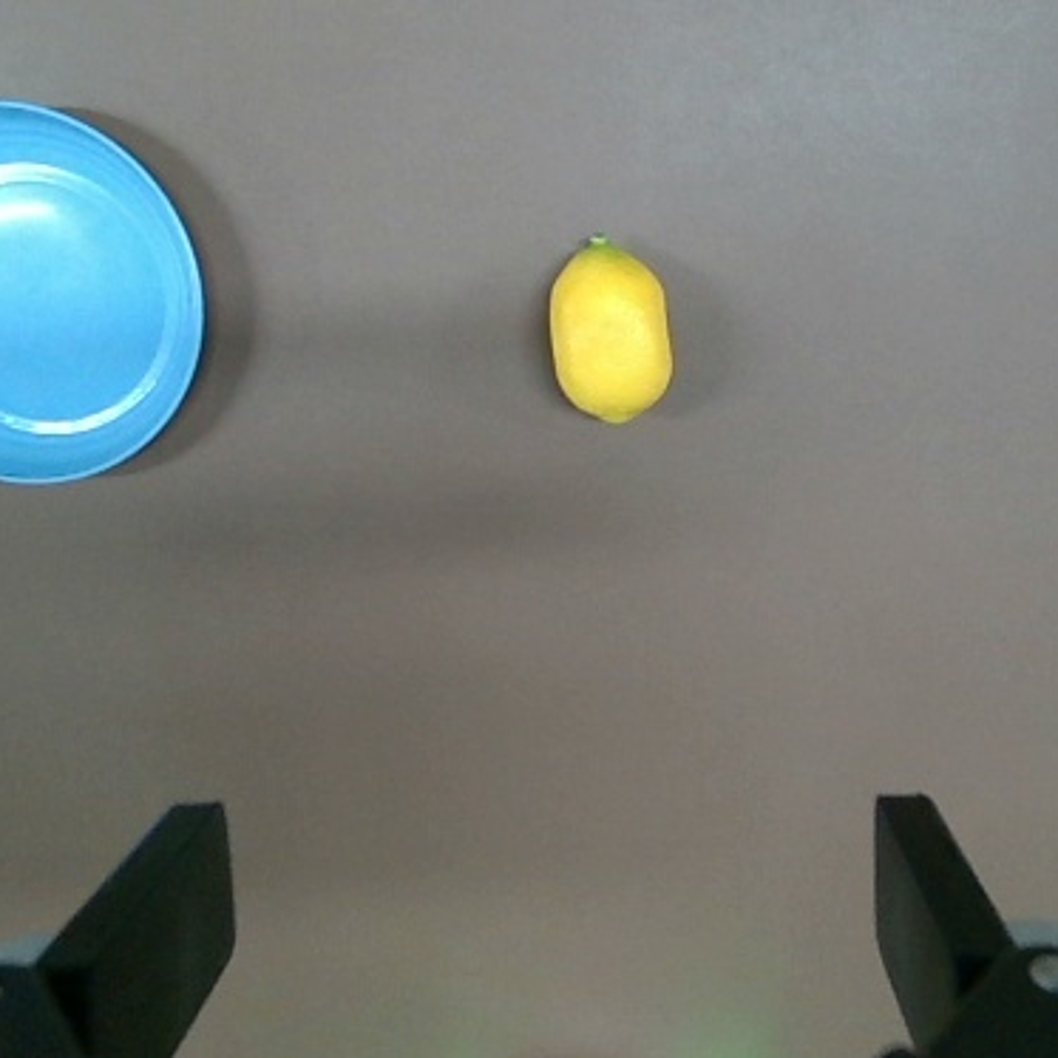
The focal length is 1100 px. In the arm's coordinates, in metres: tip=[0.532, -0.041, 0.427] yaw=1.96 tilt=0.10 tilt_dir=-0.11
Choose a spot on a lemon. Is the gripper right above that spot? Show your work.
Lemon: at (611, 336)
Where the gripper would land: (635, 376)
Offset right in the image ≈ -0.011 m
Offset up in the image ≈ 0.021 m
Image right, in the arm's axes = (cos(yaw), sin(yaw)) = (cos(1.96), sin(1.96)) = (-0.379, 0.925)
Image up, in the arm's axes = (-sin(yaw), cos(yaw)) = (-0.925, -0.379)
Move = offset right × image right + offset up × image up = -0.011 × (-0.379, 0.925) + 0.021 × (-0.925, -0.379) = (-0.015, -0.018) m
New position = tip + move = (0.532, -0.041) + (-0.015, -0.018) = (0.517, -0.059) m
Distance to move = √((-0.015)² + (-0.018)²) = 0.023 m
Lined up (within 0.02 m)? 0.023 ≥ 0.02, so no
